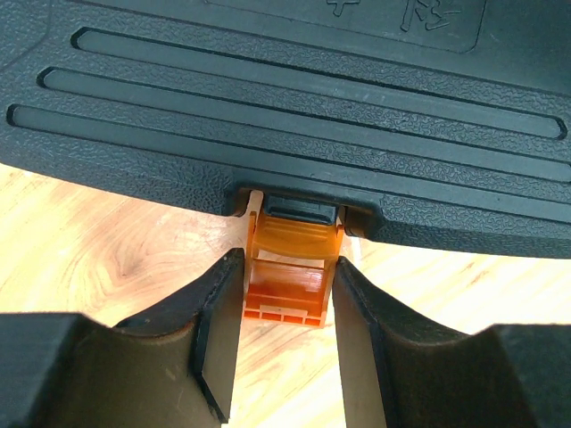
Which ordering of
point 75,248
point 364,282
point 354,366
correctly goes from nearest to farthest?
point 354,366 → point 364,282 → point 75,248

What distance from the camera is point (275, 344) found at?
0.592 ft

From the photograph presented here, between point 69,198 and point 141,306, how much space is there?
6.3 cm

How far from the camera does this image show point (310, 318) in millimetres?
140

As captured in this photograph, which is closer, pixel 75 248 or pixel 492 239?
pixel 492 239

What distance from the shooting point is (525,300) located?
0.594ft

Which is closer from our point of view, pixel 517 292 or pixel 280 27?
pixel 280 27

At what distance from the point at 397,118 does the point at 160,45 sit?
0.07m

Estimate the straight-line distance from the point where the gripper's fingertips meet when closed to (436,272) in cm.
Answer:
8.1

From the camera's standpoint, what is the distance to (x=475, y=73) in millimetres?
96

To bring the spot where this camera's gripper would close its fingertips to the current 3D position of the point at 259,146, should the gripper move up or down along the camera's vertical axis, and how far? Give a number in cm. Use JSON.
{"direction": "up", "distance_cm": 3.8}

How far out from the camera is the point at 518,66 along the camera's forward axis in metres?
0.10

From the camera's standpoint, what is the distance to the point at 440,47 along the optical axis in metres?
0.10

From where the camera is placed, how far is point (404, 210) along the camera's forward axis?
9.9cm

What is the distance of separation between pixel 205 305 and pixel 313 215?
4.4 centimetres

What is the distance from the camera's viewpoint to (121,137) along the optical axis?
98mm

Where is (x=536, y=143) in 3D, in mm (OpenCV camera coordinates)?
(70, -21, 98)

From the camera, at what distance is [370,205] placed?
10.0cm

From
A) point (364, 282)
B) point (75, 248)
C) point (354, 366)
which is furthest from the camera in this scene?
point (75, 248)

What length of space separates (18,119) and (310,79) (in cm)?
8.3

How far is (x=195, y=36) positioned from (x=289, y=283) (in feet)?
0.29

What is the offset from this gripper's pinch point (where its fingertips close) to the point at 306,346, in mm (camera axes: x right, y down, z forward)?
(9, 49, 32)

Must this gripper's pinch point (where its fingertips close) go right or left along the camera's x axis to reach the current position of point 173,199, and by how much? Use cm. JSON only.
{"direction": "left", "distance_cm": 3.4}

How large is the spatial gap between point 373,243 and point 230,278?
0.09 metres

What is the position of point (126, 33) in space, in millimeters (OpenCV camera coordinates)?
(-45, -50, 94)

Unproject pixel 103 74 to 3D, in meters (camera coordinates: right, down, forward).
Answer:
(-0.052, -0.039, 0.095)
